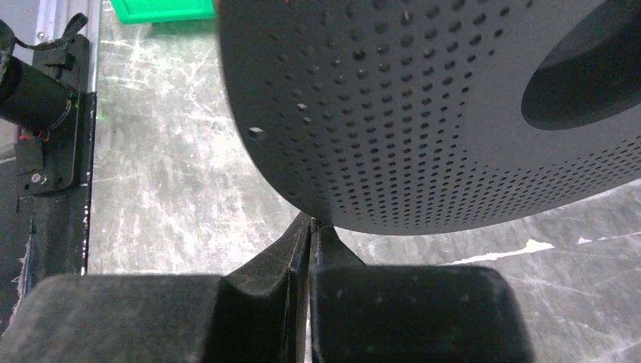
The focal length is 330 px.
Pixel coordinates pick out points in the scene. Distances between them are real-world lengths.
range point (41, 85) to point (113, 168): 11.1 centimeters
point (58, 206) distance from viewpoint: 35.1 centimeters
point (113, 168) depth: 35.6 centimeters
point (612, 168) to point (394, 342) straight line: 13.2 centimeters
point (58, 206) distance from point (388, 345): 43.8 centimeters
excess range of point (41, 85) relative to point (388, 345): 31.2 centimeters
